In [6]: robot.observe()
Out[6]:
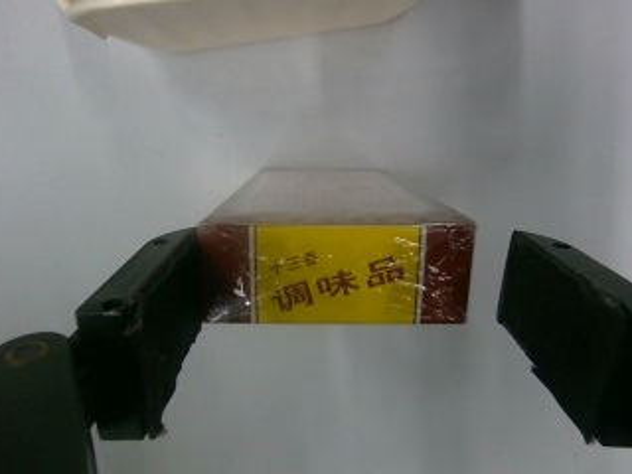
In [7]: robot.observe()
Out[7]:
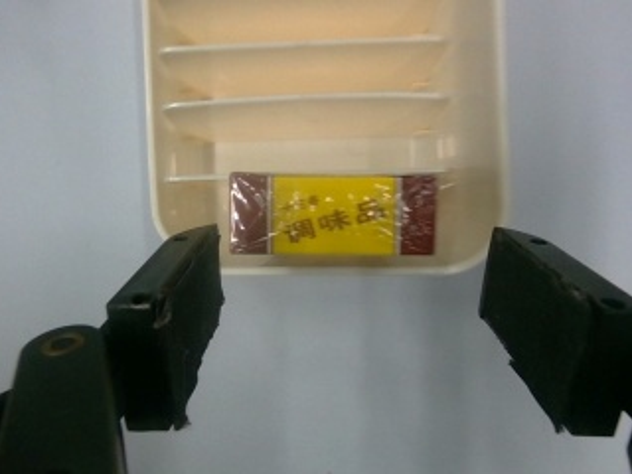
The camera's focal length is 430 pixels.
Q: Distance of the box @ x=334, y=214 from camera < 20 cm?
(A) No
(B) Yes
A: (B) Yes
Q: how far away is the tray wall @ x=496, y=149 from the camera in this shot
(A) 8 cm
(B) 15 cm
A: (B) 15 cm
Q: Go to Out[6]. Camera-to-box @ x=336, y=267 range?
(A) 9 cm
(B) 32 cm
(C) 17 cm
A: (A) 9 cm
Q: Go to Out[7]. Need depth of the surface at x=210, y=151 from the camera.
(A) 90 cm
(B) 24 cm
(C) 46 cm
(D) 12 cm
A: (B) 24 cm
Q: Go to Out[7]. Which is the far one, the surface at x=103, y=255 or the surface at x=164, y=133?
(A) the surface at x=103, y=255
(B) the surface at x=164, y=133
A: (A) the surface at x=103, y=255
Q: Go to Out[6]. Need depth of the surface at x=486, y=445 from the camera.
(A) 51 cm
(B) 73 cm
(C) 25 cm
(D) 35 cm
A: (C) 25 cm
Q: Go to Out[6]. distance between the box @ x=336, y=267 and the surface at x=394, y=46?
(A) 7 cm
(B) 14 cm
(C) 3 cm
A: (B) 14 cm
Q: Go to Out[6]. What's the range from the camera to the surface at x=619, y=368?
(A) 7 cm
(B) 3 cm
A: (A) 7 cm
